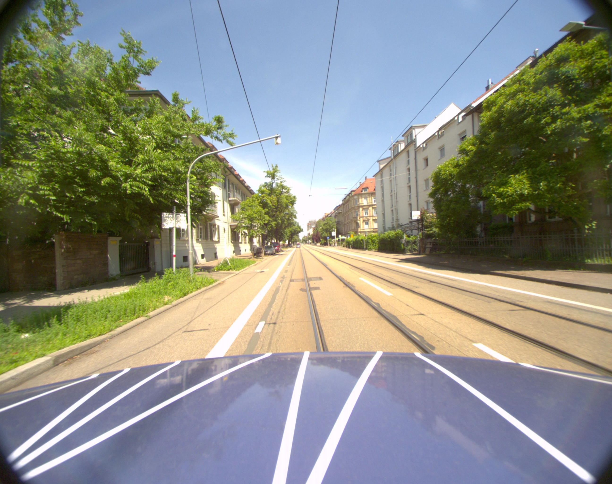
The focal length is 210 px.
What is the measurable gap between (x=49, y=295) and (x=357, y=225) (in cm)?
6448

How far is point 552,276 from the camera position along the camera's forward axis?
797cm

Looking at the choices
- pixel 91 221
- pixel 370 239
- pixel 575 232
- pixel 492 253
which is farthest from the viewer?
pixel 370 239

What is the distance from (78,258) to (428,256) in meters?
21.1

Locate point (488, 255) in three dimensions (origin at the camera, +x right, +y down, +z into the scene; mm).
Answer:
(11358, 694, 13451)

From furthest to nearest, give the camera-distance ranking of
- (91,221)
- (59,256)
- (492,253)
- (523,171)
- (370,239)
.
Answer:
(370,239)
(492,253)
(523,171)
(59,256)
(91,221)

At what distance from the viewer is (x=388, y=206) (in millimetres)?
40447

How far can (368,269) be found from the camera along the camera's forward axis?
11.7 m

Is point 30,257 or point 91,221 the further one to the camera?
point 30,257

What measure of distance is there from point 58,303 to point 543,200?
17488mm

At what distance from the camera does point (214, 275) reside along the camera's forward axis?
12.3 meters

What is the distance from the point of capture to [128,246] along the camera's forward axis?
455 inches

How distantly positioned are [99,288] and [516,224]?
79.6ft

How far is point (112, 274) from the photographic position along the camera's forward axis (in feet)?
32.9

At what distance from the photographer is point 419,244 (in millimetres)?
20106

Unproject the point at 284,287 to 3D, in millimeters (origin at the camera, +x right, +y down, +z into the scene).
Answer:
(-870, 1682, 8366)

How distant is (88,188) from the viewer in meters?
7.59

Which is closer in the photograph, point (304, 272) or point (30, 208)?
point (30, 208)

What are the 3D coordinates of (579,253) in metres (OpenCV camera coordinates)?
(11.51, 0.37, 9.08)

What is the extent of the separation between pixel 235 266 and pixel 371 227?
55.4 m

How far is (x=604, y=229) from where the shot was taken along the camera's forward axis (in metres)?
9.56

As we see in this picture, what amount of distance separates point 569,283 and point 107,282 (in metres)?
17.7

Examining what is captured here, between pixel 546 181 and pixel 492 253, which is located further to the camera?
pixel 492 253
